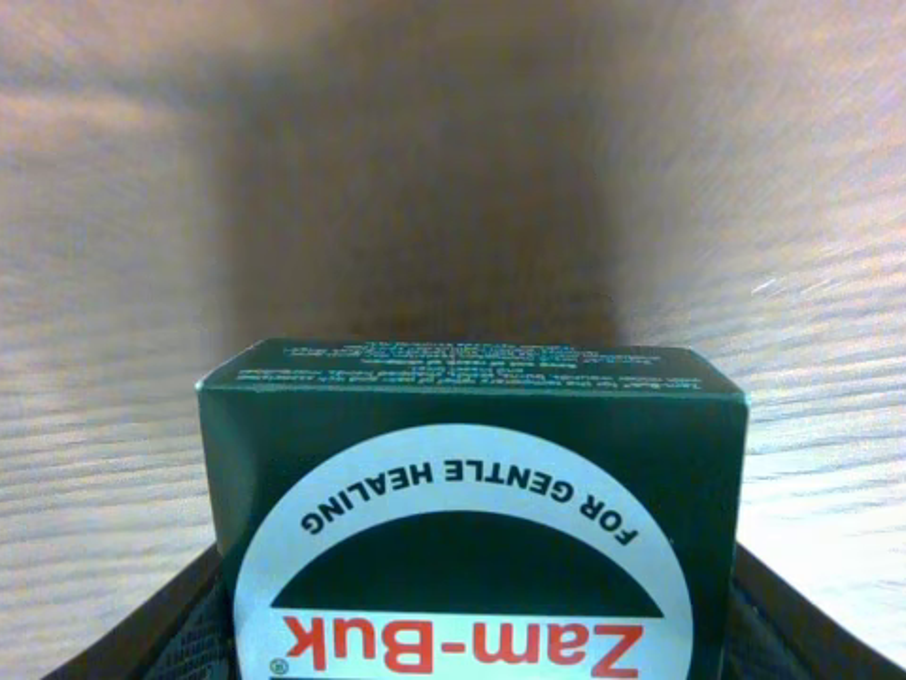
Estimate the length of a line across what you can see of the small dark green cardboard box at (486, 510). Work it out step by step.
True span ≈ 5.6 cm
Edges: (215, 508), (736, 512)
Apparent span = √((736 − 215)² + (512 − 508)²) = 521 px
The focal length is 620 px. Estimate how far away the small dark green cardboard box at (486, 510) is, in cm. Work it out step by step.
Depth = focal length × true span / apparent span = 620 × 5.6 / 521 = 6.7 cm
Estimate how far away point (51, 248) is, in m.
0.113
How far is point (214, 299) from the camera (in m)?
0.113
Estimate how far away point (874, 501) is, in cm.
11.6
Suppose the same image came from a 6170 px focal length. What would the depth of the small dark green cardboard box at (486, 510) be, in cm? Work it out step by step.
Depth = focal length × true span / apparent span = 6170 × 5.6 / 521 = 66.3 cm
